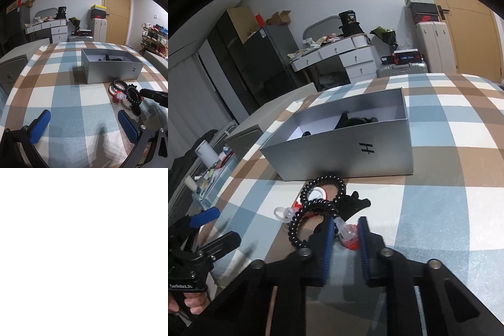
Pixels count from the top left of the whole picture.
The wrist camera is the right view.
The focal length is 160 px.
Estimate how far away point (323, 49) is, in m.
1.255
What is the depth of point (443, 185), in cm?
13.3
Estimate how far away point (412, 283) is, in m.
0.054
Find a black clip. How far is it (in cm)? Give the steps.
Location: (354, 203)
Edge pixels: (346, 194), (357, 212)
Size in the image = √((357 − 346)² + (212 − 194)²) = 21 px
Real size ≈ 2.0 cm
Depth = focal length × real size / size in the image = 160 × 2.0 / 21 = 15.2 cm
